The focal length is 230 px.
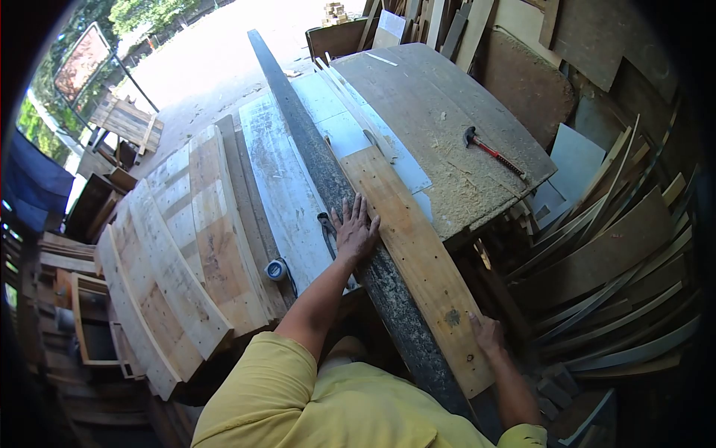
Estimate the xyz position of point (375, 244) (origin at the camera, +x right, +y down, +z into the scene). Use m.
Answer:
(0.043, 0.043, 0.570)

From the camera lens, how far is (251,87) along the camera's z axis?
2.28m

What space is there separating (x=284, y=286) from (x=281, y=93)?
80.5cm

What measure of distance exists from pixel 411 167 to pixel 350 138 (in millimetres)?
226

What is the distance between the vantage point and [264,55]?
1.05 metres

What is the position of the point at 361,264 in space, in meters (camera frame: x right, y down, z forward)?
(0.010, 0.091, 0.572)

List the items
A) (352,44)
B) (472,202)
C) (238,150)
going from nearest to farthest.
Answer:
(472,202), (238,150), (352,44)

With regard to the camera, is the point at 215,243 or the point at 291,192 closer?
the point at 215,243

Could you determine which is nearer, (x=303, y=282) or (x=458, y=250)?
(x=303, y=282)

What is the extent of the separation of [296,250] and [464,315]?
0.47m

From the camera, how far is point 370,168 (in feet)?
2.21

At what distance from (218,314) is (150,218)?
0.46 m

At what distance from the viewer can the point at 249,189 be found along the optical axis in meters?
0.71

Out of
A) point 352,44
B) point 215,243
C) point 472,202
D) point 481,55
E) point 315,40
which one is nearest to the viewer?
point 215,243

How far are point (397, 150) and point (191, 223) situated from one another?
0.69 meters

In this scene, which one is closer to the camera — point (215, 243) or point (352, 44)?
point (215, 243)

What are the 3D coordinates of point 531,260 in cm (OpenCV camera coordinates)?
(103.9, 20.0, 109.7)

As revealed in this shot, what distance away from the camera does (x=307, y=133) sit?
2.427 feet

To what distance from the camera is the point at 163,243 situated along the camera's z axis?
535mm

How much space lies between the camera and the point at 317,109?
0.82 metres

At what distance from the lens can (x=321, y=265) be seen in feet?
1.99

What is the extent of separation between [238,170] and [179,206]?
25.2 centimetres

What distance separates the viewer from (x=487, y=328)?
0.47m
